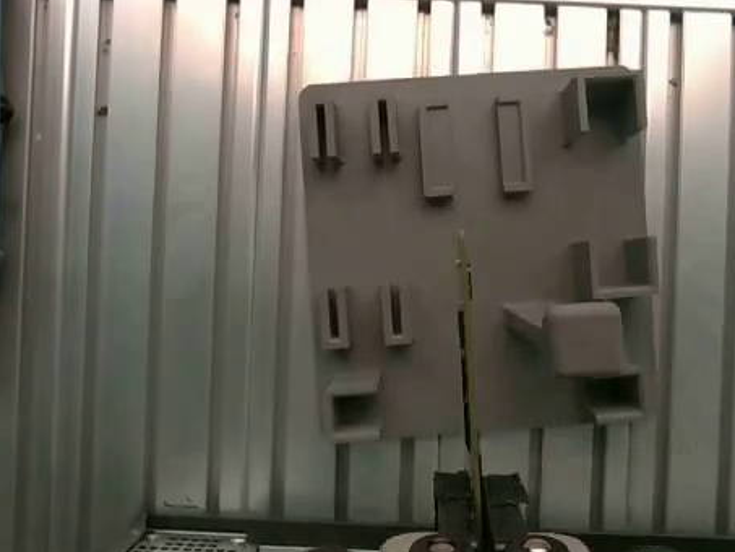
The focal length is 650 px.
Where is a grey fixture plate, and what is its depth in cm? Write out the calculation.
Location: (526, 161)
Edge pixels: (470, 76), (493, 428)
Size in the image = √((493 - 470)² + (428 - 76)²) = 353 px
Physical size ≈ 21.5 cm
Depth = focal length × physical size / size in the image = 650 × 21.5 / 353 = 39.6 cm
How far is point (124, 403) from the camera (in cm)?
39.4
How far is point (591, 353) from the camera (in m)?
0.25
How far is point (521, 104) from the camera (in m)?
0.38
